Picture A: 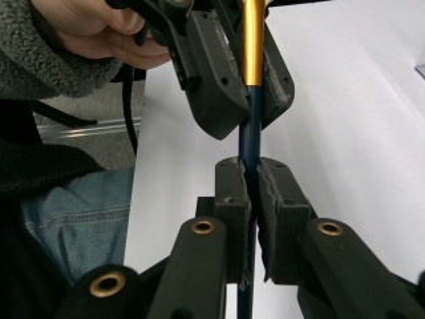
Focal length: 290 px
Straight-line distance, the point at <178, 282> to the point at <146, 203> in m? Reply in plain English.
In the real scene, the point at <178, 282> and the point at <146, 203> are separated by 0.196 meters, point to point.
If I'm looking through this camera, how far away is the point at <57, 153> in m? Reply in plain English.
Seen from the camera, the point at <57, 153> lies at a depth of 0.366 meters.
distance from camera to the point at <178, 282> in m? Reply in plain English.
In camera coordinates, the point at <178, 282> has a depth of 0.053 meters.
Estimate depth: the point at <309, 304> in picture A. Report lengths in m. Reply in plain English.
The z-distance from the camera to the point at <309, 304> in picture A is 0.066 meters.
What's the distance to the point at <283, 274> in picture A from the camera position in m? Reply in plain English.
The camera sees the point at <283, 274> in picture A at a depth of 0.077 meters.
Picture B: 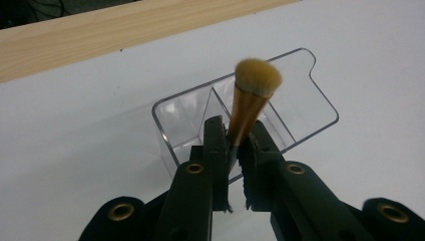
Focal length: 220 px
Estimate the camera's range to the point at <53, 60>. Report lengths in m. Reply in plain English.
The point at <53, 60> has a depth from the camera of 0.265 meters.
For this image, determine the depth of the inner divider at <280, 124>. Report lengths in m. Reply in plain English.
The camera is separated from the inner divider at <280, 124> by 0.253 meters.
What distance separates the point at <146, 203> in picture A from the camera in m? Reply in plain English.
Along the camera's viewing axis, the point at <146, 203> in picture A is 0.243 meters out.
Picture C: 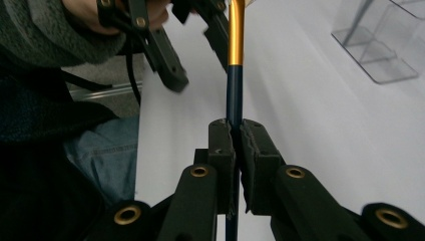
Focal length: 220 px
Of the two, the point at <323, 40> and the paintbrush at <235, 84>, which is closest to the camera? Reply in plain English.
Between the point at <323, 40> and the paintbrush at <235, 84>, the lens is nearest to the paintbrush at <235, 84>.
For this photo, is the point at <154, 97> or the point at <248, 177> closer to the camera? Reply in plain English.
Checking the point at <154, 97> against the point at <248, 177>, the one with less depth is the point at <248, 177>.
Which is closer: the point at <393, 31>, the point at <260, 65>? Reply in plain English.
When the point at <393, 31> and the point at <260, 65> are compared by distance to the camera, the closer is the point at <393, 31>.
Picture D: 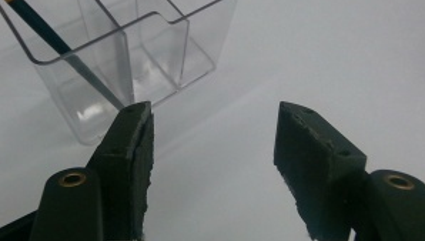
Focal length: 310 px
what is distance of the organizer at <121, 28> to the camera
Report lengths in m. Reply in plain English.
The z-distance from the camera to the organizer at <121, 28> is 0.142 meters.
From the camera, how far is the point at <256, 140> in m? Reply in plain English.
In camera coordinates, the point at <256, 140> has a depth of 0.243 meters.
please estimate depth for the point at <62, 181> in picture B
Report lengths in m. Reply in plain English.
The estimated depth of the point at <62, 181> in picture B from the camera is 0.197 meters.
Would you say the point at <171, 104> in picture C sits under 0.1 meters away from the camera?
No.
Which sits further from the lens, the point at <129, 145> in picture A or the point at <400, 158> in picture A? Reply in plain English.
Checking the point at <400, 158> in picture A against the point at <129, 145> in picture A, the farther from the camera turns out to be the point at <129, 145> in picture A.
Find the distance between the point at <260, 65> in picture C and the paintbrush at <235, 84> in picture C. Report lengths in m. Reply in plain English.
The point at <260, 65> in picture C and the paintbrush at <235, 84> in picture C sit about 0.252 meters from each other.
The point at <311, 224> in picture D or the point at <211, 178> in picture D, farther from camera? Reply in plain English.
Comparing how far the point at <311, 224> in picture D and the point at <211, 178> in picture D are from the camera, the farther is the point at <211, 178> in picture D.
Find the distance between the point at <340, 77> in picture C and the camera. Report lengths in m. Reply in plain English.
The point at <340, 77> in picture C has a depth from the camera of 0.292 meters.
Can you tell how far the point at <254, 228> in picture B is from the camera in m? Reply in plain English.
The estimated depth of the point at <254, 228> in picture B from the camera is 0.207 meters.
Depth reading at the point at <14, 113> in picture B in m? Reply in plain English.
The depth at the point at <14, 113> in picture B is 0.214 meters.
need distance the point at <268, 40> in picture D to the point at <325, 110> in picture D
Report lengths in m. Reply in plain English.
The real-world distance between the point at <268, 40> in picture D and the point at <325, 110> in picture D is approximately 0.081 meters.
